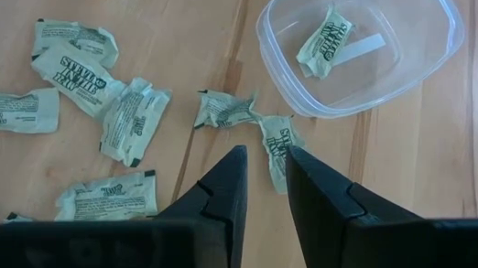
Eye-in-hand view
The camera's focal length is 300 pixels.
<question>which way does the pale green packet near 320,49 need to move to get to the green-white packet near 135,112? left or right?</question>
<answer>left</answer>
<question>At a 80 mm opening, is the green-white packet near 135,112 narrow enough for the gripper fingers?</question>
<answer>Yes</answer>
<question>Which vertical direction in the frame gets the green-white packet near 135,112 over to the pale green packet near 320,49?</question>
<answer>up</answer>
